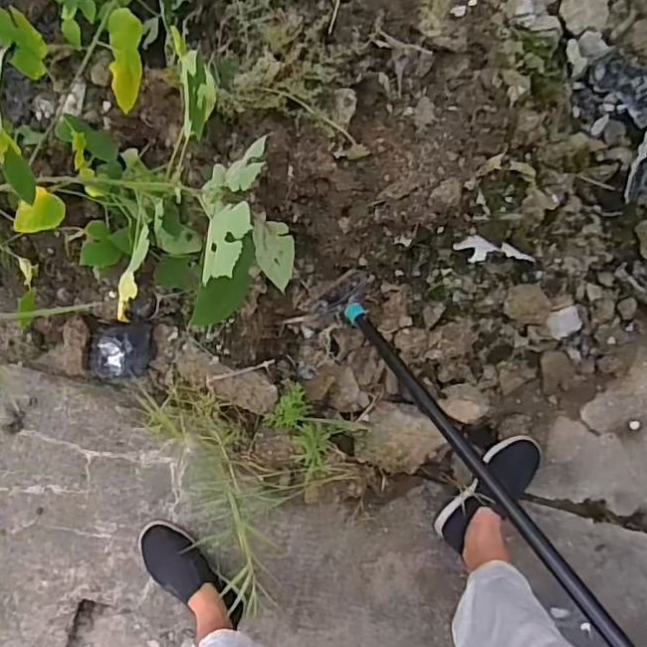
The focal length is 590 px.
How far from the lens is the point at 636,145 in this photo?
993 mm

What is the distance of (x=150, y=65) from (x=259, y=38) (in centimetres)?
17.7

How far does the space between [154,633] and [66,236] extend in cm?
76.7

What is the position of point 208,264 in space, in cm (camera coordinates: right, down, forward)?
(-12.4, -6.1, 60.7)

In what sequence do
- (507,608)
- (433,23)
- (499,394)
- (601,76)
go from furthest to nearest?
1. (499,394)
2. (601,76)
3. (433,23)
4. (507,608)

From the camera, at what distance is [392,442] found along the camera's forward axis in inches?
39.95

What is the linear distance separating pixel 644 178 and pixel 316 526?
819 millimetres

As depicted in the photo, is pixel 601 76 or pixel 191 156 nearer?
pixel 191 156

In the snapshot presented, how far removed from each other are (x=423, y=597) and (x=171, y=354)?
664 mm

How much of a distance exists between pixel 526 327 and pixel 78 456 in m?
0.809

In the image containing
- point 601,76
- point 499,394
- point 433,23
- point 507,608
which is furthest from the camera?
point 499,394

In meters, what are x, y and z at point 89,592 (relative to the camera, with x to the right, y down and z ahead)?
(-0.438, 0.499, 1.030)

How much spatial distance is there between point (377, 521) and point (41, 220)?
2.545 feet

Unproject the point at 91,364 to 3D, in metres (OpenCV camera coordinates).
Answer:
(-0.408, 0.073, 0.979)

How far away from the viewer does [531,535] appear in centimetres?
60.1

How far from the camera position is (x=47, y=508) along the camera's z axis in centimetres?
100.0

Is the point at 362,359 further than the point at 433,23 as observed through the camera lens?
Yes

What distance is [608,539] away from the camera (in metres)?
1.175

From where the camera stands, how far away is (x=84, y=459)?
100.4 centimetres

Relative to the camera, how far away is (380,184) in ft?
2.788

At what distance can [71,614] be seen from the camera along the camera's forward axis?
1028 millimetres

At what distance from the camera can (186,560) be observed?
1016 millimetres

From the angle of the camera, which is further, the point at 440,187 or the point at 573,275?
the point at 573,275
